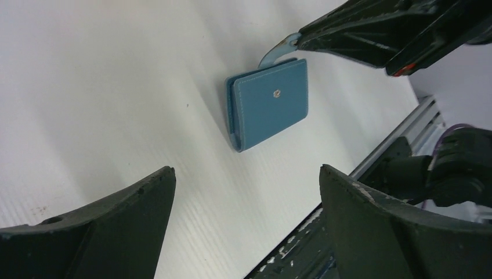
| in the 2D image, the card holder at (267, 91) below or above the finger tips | above |
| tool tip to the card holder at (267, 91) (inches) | 4.8 |
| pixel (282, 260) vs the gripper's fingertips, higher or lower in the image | lower |
